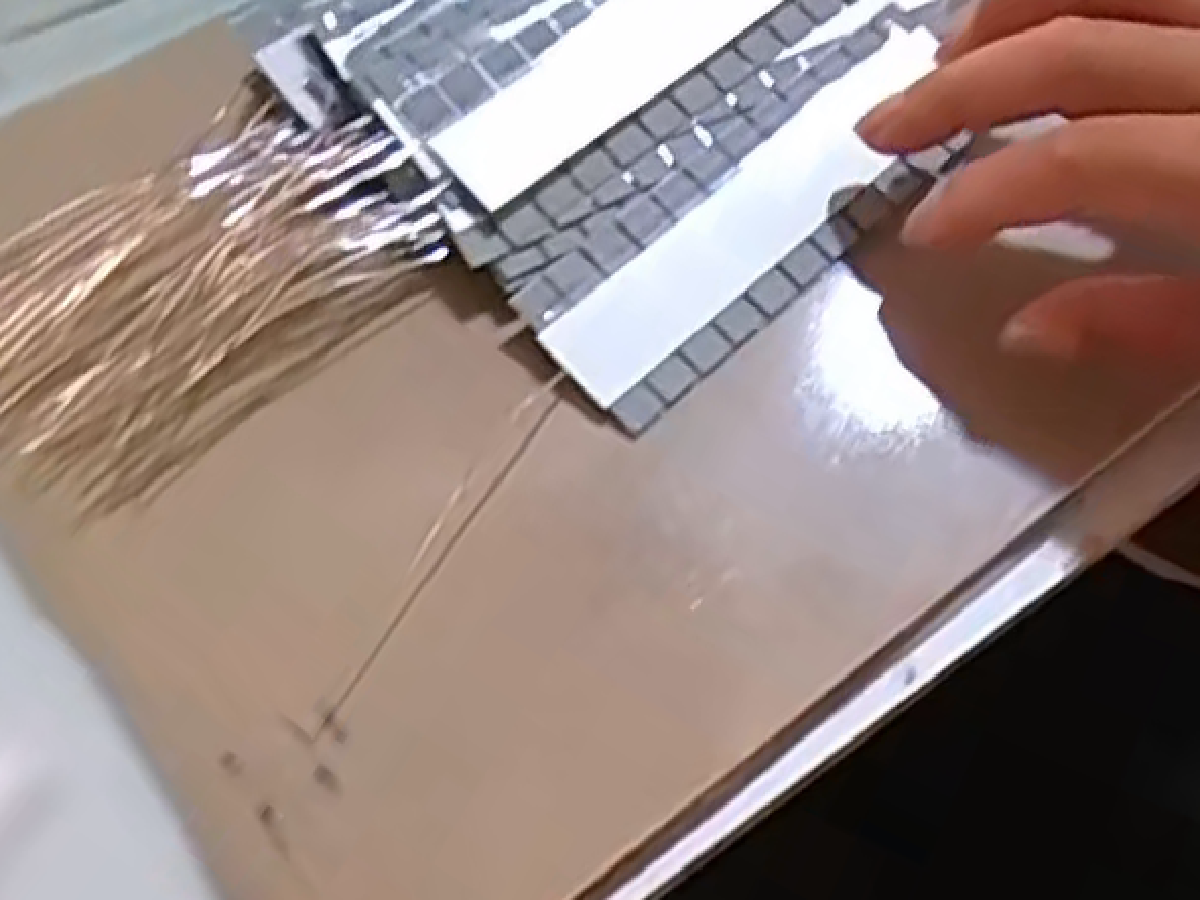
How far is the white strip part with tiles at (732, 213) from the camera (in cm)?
30.9
